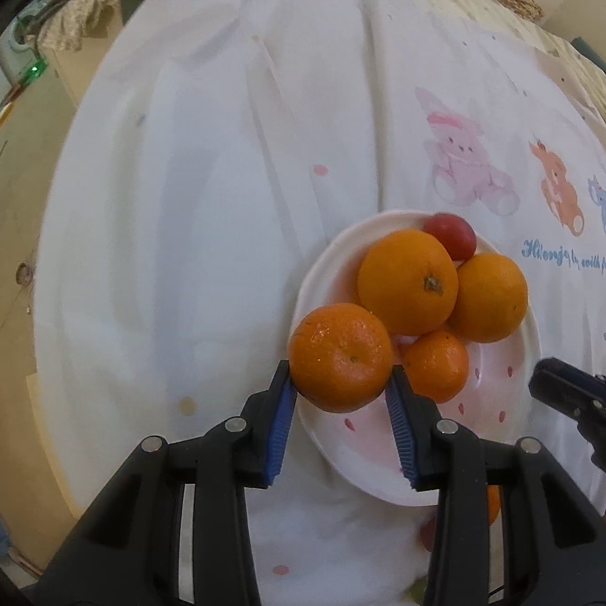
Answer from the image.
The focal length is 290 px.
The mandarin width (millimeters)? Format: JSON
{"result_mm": 40}
